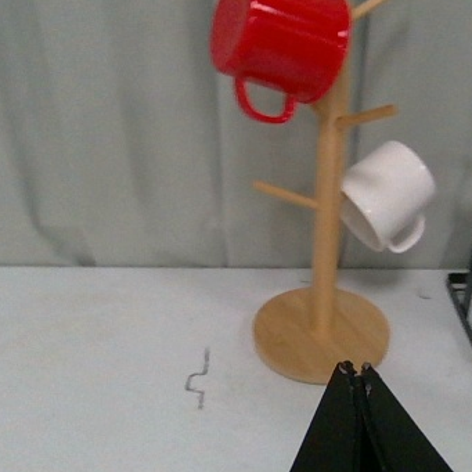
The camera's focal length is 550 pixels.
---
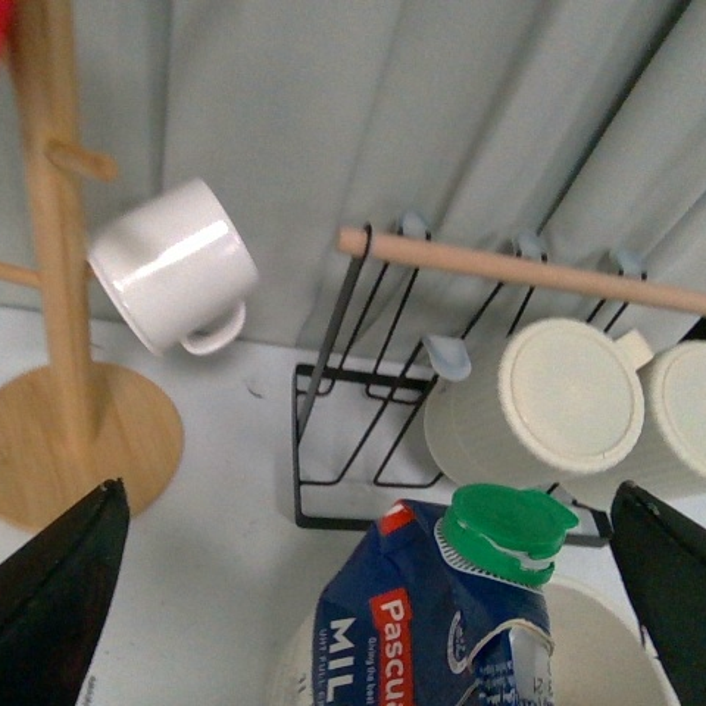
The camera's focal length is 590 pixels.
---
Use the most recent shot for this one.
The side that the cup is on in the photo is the left.
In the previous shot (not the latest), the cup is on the right.
